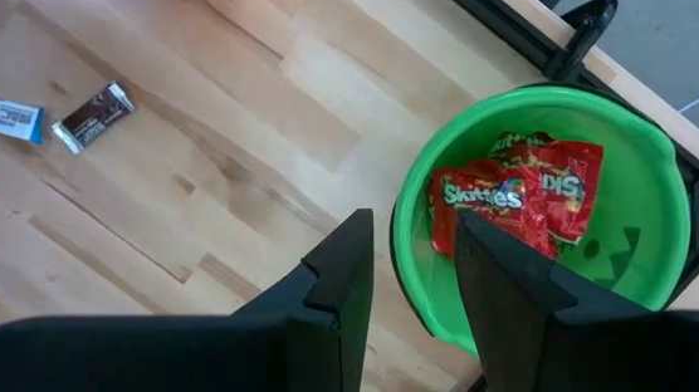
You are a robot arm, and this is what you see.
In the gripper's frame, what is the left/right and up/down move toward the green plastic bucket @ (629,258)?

right: 14.9 centimetres, down: 9.6 centimetres

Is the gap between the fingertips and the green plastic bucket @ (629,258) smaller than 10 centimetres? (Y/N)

N

